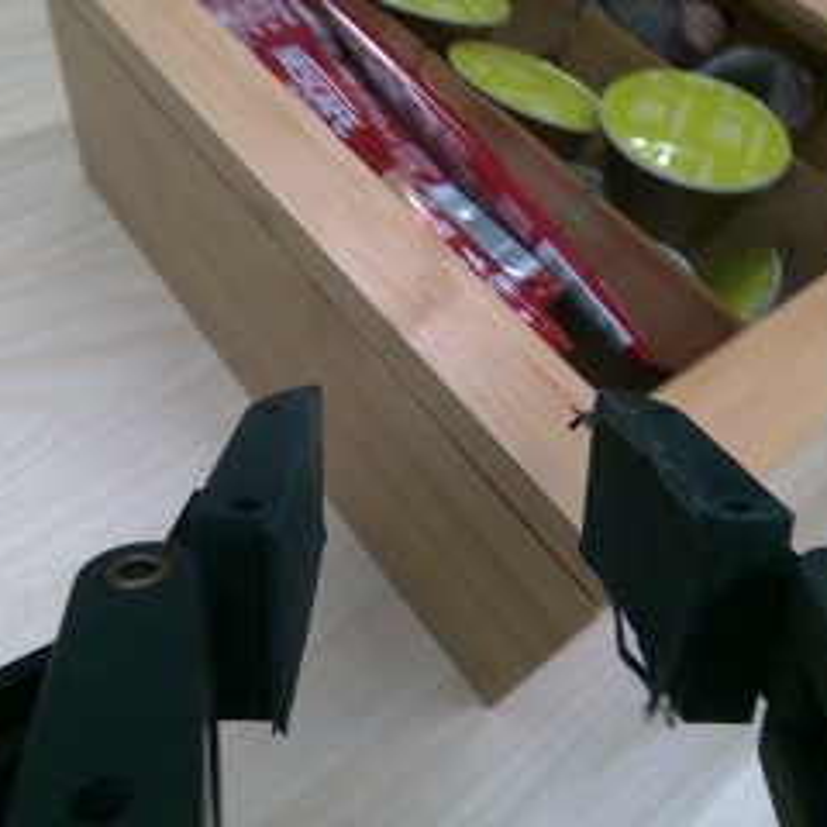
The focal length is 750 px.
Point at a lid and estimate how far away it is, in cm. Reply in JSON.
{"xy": [697, 132], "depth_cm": 20.4}
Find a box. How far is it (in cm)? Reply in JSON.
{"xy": [332, 301], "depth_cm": 15.9}
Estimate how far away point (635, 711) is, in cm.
19.7
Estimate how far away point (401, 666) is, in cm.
19.3
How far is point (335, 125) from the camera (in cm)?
18.5
